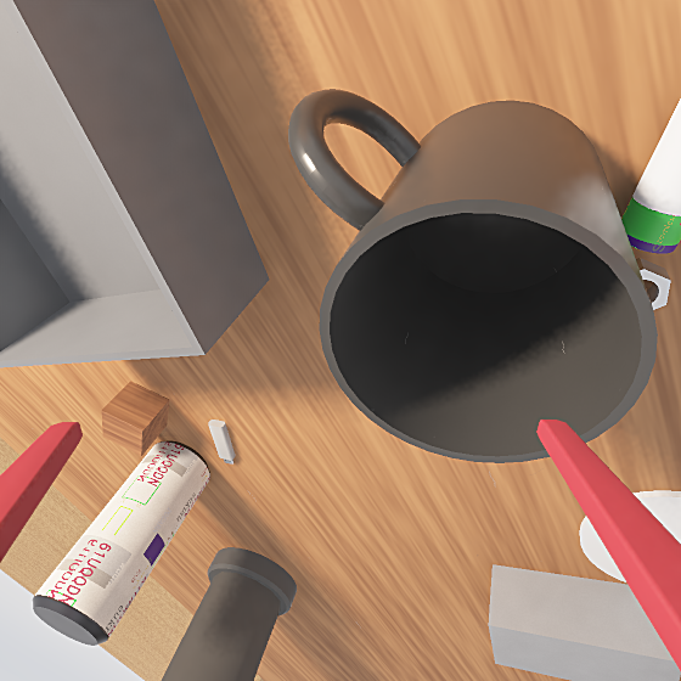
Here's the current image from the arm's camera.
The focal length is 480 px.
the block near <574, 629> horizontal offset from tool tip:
right by 15.8 centimeters
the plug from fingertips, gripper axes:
left by 7.5 centimeters, down by 16.9 centimeters, forward by 19.9 centimeters
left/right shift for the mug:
right by 7.4 centimeters
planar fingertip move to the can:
left by 13.3 centimeters, down by 20.4 centimeters
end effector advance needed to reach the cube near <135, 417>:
19.3 centimeters
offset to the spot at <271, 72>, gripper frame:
left by 1.7 centimeters, up by 6.7 centimeters, forward by 14.6 centimeters
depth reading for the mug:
21.9 centimeters
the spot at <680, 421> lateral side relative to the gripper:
right
